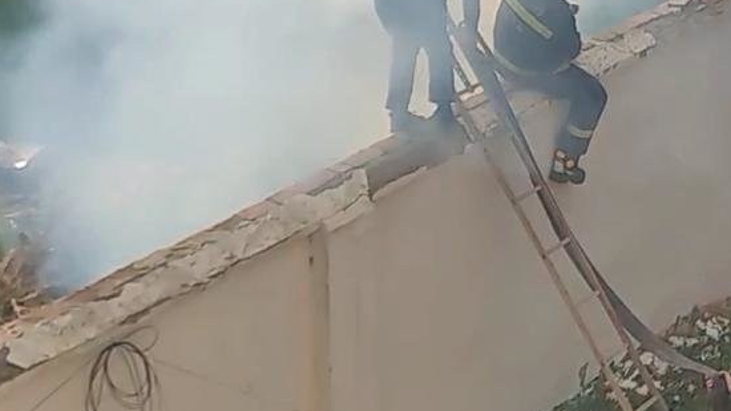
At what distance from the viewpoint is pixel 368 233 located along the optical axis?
585cm

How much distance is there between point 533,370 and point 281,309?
205cm

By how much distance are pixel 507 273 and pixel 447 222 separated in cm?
58

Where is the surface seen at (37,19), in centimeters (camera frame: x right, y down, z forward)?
(-253, -144, 1138)

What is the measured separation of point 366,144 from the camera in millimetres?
8303

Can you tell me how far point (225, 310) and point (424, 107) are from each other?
2929 millimetres

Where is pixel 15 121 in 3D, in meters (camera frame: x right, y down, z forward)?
(-2.38, -0.57, 10.02)

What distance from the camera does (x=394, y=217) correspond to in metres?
6.03

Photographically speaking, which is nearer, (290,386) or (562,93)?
(290,386)

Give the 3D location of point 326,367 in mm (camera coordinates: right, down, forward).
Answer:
(-152, 635, 5741)

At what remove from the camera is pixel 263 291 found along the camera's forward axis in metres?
5.39

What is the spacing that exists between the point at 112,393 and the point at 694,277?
4424 millimetres

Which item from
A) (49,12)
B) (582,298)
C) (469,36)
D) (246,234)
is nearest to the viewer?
(246,234)

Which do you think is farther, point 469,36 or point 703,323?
point 703,323

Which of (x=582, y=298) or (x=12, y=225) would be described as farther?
(x=12, y=225)

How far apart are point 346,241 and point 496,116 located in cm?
117

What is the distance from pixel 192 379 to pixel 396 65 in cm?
189

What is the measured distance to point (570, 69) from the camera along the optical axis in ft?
22.4

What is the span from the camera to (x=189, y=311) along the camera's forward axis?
5097 mm

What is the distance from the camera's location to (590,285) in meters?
6.63

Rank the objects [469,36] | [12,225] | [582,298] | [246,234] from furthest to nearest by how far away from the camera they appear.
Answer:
[12,225]
[582,298]
[469,36]
[246,234]

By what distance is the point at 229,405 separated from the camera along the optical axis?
538cm

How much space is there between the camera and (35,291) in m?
7.93
